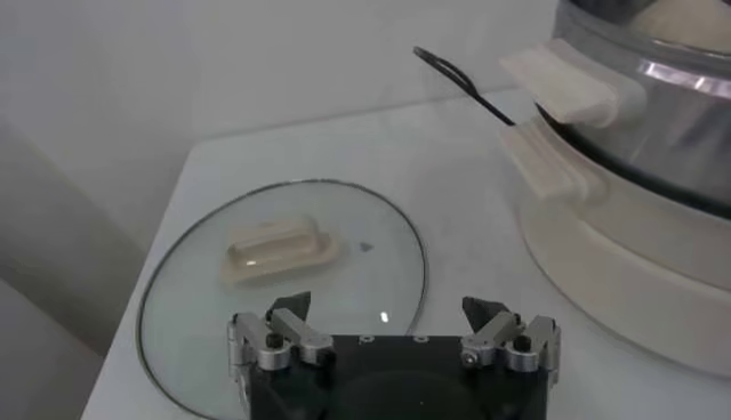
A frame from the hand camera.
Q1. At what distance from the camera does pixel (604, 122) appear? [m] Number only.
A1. 0.199

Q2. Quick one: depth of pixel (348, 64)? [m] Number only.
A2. 0.539

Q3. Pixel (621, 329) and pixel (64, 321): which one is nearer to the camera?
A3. pixel (621, 329)

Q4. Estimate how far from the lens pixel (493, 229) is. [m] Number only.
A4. 0.388

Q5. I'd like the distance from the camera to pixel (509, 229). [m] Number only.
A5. 0.386

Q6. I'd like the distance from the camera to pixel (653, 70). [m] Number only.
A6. 0.187

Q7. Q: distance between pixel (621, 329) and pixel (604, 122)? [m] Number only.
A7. 0.170

